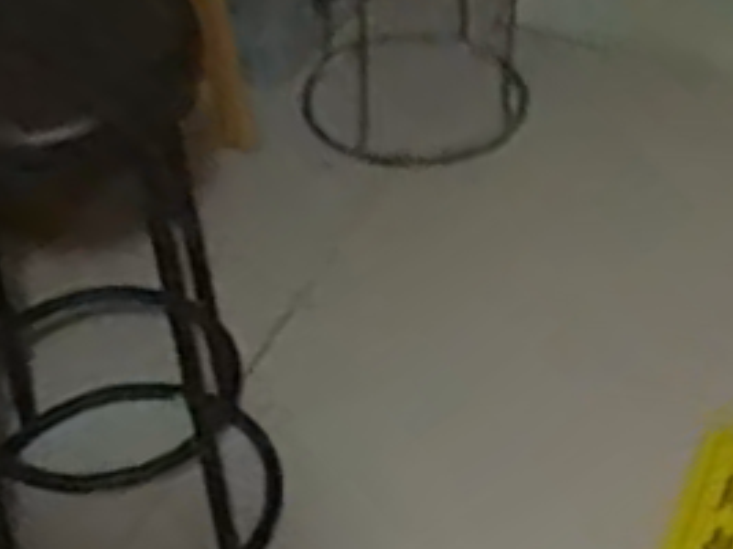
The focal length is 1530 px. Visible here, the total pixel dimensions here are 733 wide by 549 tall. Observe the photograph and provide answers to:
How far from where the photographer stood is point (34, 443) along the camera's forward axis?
2106mm

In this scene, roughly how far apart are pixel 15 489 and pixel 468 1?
3.675ft

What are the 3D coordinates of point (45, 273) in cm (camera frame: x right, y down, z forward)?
(-52.1, -0.2, 253.9)

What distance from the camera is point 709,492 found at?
1.899m

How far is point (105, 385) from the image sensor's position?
6.787 ft

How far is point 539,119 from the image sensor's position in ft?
8.327

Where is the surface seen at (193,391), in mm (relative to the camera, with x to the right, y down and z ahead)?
(-234, 159, 2107)

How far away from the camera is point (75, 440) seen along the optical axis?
209.7 cm

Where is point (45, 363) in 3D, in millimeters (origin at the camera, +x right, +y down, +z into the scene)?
(-408, 114, 1989)

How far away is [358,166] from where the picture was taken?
2.431 metres

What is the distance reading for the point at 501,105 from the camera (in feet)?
8.251

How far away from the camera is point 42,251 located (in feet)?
8.164

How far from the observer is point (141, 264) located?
99.43 inches
